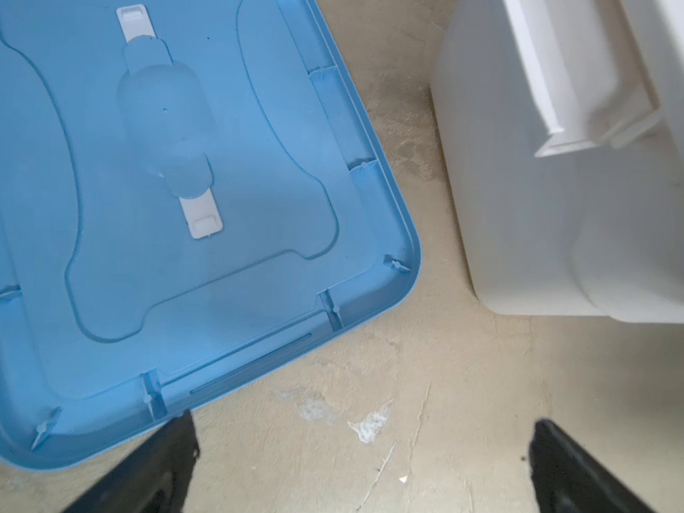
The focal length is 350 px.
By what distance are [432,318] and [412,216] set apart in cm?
6.5

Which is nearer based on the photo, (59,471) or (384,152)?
(59,471)

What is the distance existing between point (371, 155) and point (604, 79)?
0.16 m

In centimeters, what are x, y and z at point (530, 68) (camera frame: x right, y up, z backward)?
(5.5, 5.1, -9.6)

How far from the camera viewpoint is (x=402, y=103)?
0.27 m

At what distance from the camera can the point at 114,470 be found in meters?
0.08

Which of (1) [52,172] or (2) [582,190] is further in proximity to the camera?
(1) [52,172]

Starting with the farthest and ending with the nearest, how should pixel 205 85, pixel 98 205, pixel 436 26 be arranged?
pixel 436 26
pixel 205 85
pixel 98 205

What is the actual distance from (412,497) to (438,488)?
0.02 m

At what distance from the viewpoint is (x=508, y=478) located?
218 mm

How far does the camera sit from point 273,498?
0.20 metres

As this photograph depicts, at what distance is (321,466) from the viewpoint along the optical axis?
0.21 m

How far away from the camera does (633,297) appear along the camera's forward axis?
11.5 centimetres

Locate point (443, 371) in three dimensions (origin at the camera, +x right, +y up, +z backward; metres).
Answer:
(0.067, -0.070, -0.227)

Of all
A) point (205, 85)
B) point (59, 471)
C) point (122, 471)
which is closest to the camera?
point (122, 471)

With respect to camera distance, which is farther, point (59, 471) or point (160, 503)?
point (59, 471)

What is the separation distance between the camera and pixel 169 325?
0.21 m

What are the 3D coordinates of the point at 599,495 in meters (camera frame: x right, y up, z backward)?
(0.054, -0.047, -0.072)

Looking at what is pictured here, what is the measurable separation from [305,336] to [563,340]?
7.25 inches

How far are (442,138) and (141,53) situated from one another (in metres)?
0.21

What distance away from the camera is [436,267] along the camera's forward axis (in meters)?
0.24

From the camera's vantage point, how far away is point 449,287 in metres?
0.24

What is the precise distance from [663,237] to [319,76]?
226 millimetres
